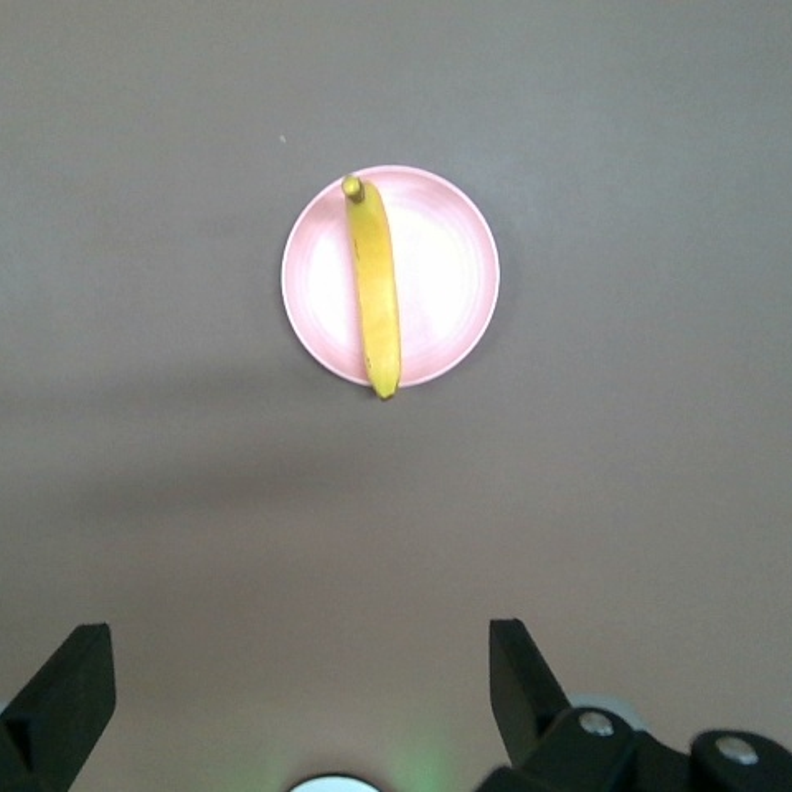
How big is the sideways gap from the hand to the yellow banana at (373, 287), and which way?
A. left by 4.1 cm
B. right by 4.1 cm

B

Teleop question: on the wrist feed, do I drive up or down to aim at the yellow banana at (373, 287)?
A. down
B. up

B

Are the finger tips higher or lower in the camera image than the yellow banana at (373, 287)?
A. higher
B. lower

B

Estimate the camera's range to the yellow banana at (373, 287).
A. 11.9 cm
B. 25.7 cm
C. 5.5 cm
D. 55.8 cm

D

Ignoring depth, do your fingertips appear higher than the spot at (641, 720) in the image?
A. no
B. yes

B

